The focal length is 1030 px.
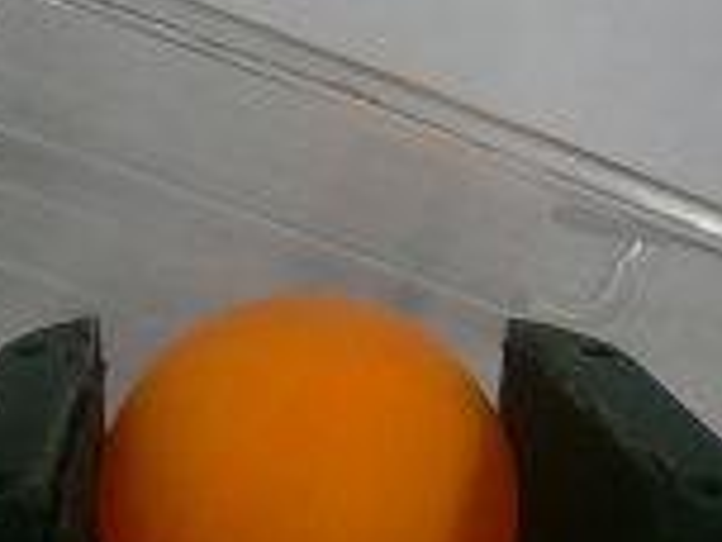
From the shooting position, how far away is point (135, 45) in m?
0.15

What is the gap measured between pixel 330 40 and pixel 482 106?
2.4 cm

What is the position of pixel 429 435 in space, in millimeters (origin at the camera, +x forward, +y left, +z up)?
(84, -5, -13)

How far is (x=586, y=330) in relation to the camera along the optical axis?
0.16 meters

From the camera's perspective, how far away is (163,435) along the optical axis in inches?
3.19

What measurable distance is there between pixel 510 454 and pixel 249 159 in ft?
0.24

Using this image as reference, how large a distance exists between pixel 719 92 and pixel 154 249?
86 mm

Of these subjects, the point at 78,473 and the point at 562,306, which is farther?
the point at 562,306

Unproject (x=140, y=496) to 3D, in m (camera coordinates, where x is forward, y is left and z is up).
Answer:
(0.080, 0.018, -0.018)

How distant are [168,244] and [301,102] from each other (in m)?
0.03

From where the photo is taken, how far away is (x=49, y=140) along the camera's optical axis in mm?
151

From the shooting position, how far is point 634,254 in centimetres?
15.9

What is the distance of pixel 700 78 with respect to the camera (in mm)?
161

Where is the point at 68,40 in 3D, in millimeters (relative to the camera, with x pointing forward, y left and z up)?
(152, 44, 35)

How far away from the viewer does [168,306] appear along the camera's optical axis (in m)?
0.15

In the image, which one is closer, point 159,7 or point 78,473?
point 78,473

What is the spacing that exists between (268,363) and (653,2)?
0.10 meters

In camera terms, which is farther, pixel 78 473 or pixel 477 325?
pixel 477 325

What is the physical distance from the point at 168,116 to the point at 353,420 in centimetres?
8.5

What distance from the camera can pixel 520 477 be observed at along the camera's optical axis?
9.5cm

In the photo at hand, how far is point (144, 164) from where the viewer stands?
15.2cm
